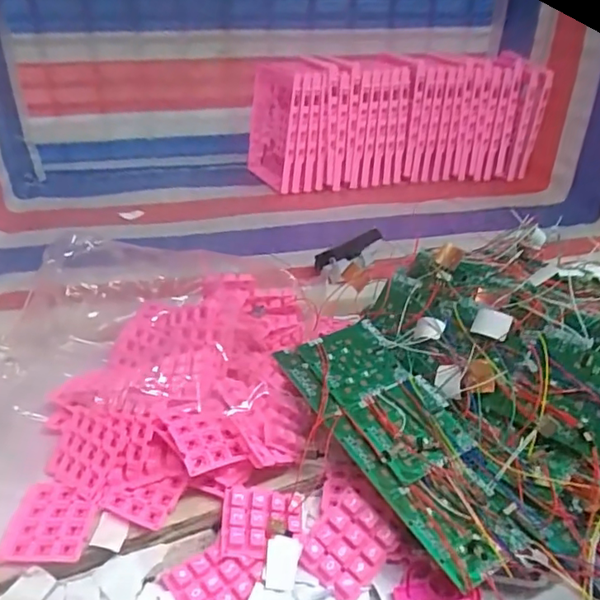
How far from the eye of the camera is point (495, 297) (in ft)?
1.49

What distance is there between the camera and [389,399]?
429mm

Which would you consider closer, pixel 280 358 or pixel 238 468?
pixel 238 468

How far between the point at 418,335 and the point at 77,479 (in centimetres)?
28.4

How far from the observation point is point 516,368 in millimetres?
417

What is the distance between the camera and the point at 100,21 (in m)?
0.79

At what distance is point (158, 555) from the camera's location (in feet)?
1.24

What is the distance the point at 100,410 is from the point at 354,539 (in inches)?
8.15

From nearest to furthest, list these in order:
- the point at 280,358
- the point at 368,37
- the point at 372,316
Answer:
the point at 280,358 < the point at 372,316 < the point at 368,37

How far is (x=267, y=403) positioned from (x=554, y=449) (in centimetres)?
20.5

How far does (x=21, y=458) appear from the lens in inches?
16.78

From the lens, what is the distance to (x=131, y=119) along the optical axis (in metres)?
0.84

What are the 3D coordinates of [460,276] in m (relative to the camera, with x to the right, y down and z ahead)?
(0.141, -0.020, 0.488)

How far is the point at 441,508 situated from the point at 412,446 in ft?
0.15

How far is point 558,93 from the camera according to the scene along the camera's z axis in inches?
32.53

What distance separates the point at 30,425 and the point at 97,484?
3.67 inches

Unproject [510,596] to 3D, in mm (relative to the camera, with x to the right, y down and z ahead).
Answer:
(141, 198, 372)

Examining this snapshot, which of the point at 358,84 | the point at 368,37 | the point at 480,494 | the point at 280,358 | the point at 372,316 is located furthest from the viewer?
the point at 368,37

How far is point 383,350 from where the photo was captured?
1.545 ft

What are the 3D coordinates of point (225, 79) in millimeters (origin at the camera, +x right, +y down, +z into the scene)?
(-111, -330, 836)

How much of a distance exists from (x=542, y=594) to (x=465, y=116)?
0.68 meters

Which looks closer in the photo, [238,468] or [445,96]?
[238,468]

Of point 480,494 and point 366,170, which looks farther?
point 366,170
